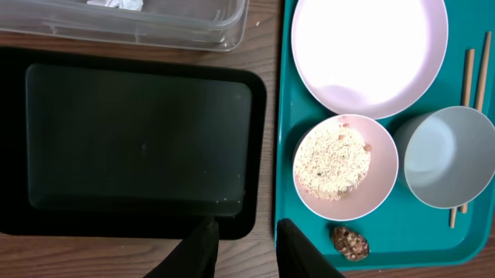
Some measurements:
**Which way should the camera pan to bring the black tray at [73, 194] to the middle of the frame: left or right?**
Left.

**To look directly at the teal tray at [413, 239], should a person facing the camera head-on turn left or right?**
Left.

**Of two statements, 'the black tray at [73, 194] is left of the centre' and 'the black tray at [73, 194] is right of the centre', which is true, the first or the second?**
The first.

